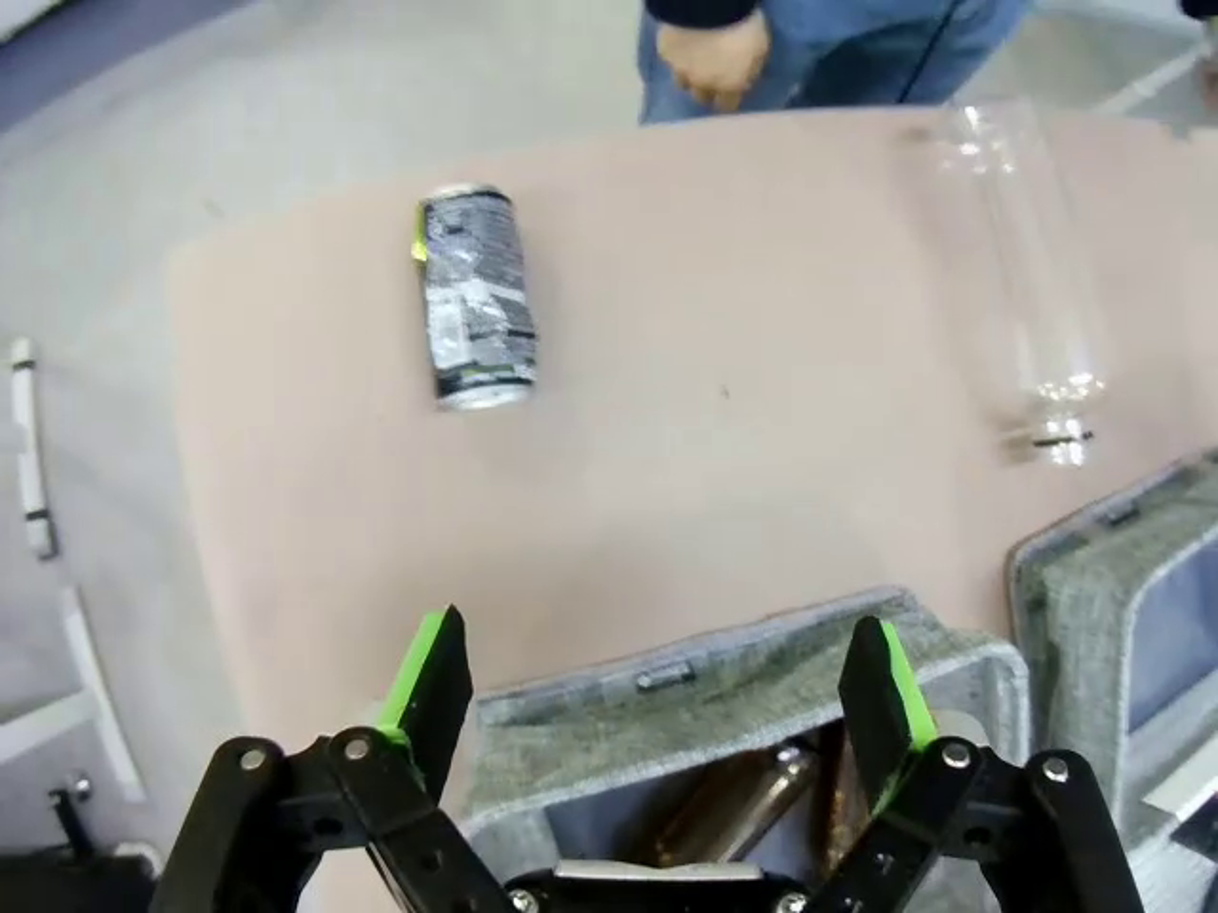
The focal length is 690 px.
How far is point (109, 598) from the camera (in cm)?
109.3
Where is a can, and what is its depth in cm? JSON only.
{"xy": [467, 252], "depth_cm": 33.2}
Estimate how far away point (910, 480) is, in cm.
39.6
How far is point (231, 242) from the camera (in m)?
0.37
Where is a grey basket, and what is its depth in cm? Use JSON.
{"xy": [649, 718], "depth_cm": 32.7}
